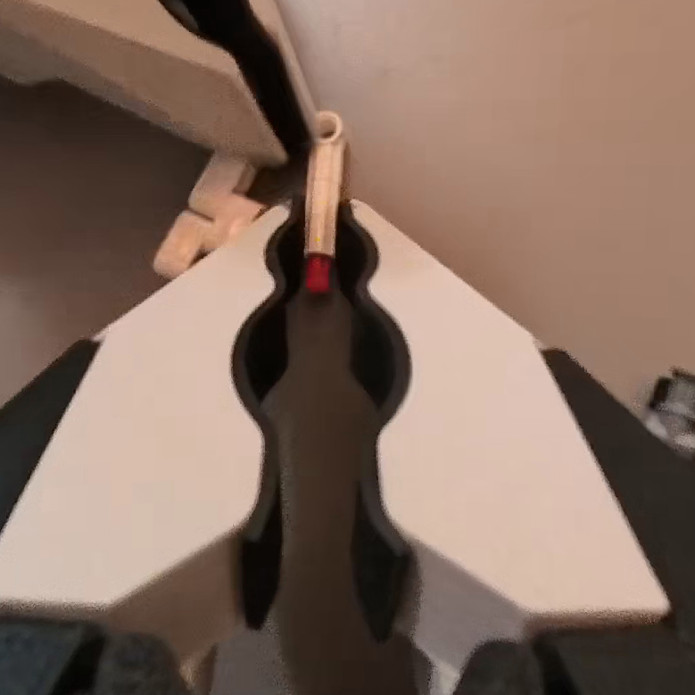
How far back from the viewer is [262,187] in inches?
6.31

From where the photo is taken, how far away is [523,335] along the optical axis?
0.10m

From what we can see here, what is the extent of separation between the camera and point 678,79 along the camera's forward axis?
0.476 ft

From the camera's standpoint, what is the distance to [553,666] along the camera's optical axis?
6.5cm

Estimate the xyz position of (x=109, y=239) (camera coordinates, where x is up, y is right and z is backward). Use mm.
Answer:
(26, -57, -166)

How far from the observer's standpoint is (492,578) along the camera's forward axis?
6.9cm

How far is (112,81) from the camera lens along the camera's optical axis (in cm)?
12.3

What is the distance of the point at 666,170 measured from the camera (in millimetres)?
145

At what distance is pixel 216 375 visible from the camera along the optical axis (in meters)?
0.09

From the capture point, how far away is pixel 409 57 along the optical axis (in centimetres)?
15.6

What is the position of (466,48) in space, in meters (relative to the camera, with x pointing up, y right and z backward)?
(0.067, 0.026, -0.154)
